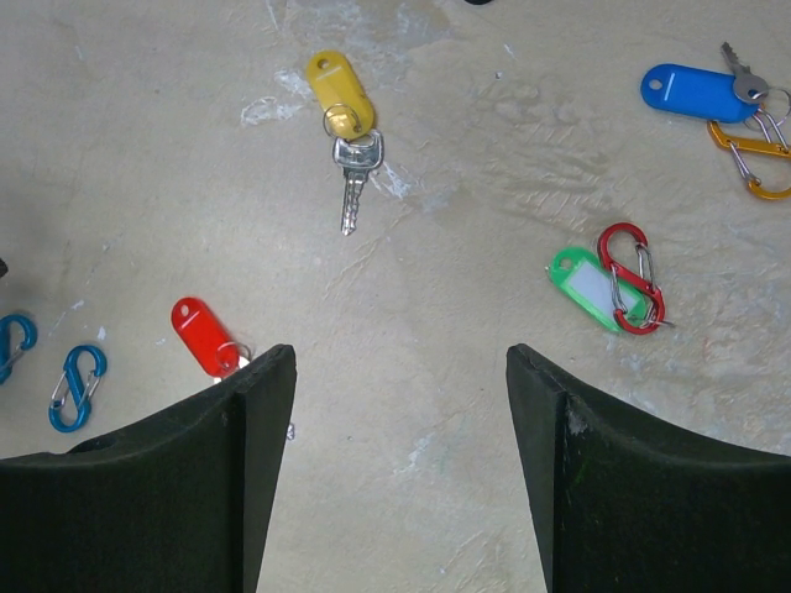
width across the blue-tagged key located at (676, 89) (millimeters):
20
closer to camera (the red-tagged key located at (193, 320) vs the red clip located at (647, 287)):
red clip
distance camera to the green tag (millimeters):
225
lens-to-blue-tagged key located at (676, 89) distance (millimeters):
215
